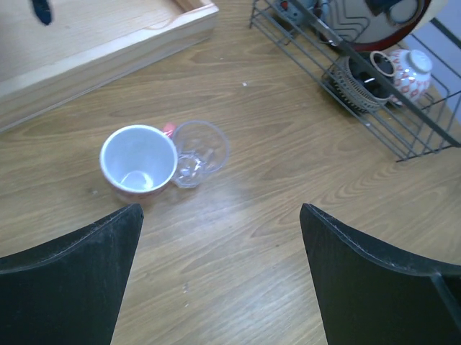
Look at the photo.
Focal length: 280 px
**Question:** Looking at the image, how far left or right of the fingertips is the pink mug?
a) left: 9.6 centimeters
b) right: 9.6 centimeters
**Answer:** a

**Question:** From where this photo was taken, how far away is the pink mug?
a) 6.7 centimeters
b) 66.6 centimeters
c) 30.9 centimeters
d) 14.4 centimeters
**Answer:** c

